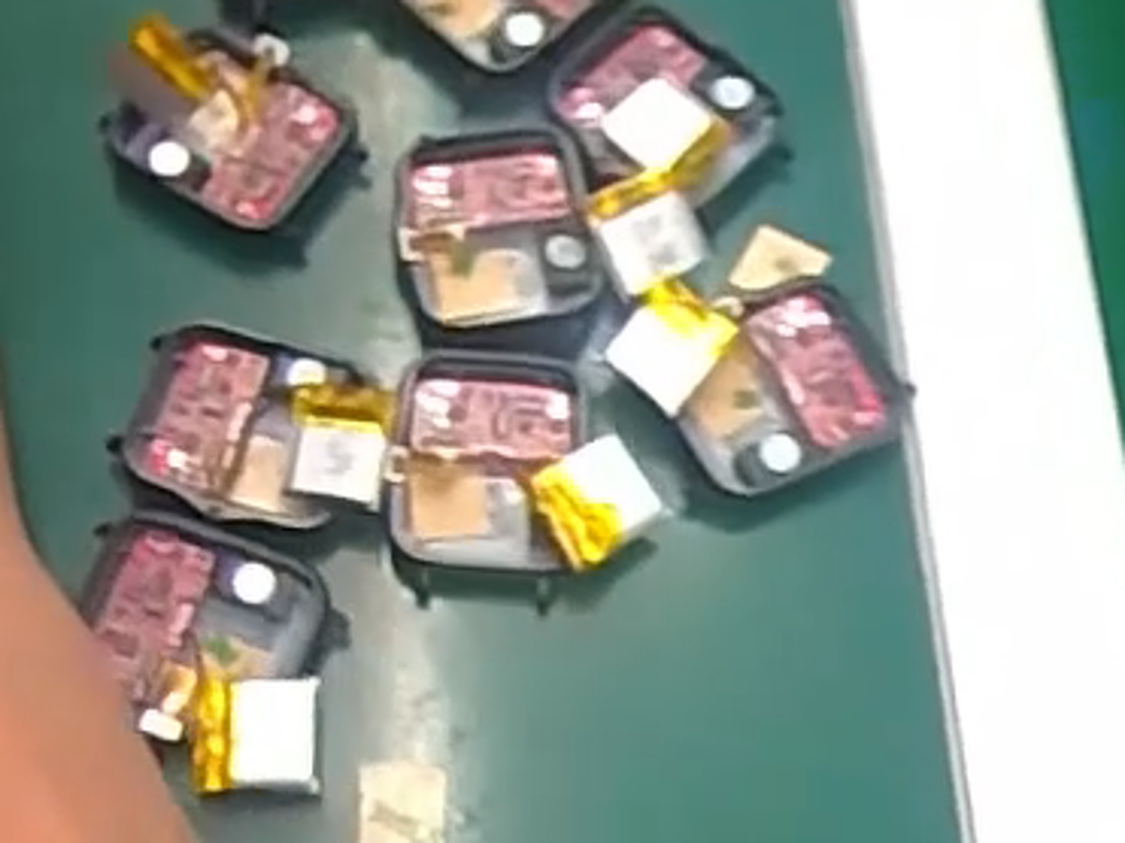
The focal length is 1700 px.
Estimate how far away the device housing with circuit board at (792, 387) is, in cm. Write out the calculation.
Opposite edges: (693, 458), (869, 333)
True size ≈ 4.1 cm
Size in the image = √((869 - 693)² + (458 - 333)²) = 216 px
Distance from the camera = focal length · true size / size in the image = 1700 · 4.1 / 216 = 32.3 cm
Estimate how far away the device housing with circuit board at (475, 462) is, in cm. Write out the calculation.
Opposite edges: (483, 352), (483, 570)
True size ≈ 4.1 cm
Size in the image = 570 - 352 = 218 px
Distance from the camera = focal length · true size / size in the image = 1700 · 4.1 / 218 = 32.0 cm
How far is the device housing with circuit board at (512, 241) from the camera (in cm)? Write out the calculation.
Opposite edges: (394, 247), (597, 248)
True size ≈ 4.0 cm
Size in the image = √((597 - 394)² + (248 - 247)²) = 203 px
Distance from the camera = focal length · true size / size in the image = 1700 · 4.0 / 203 = 33.5 cm
